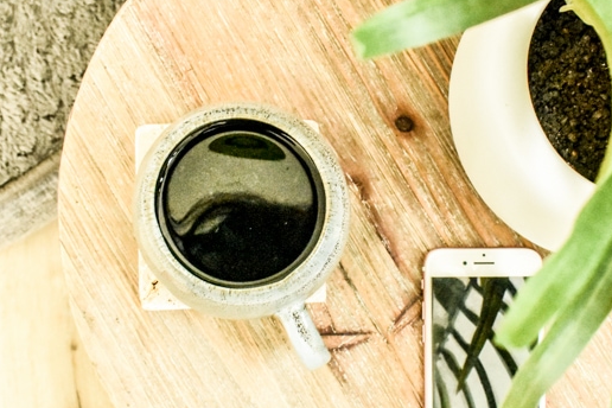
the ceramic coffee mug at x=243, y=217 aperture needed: 0.10 m.
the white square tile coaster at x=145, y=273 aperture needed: 0.10 m.
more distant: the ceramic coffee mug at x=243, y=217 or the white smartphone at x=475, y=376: The white smartphone.
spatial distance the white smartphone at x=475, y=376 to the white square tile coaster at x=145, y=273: 0.20 m.
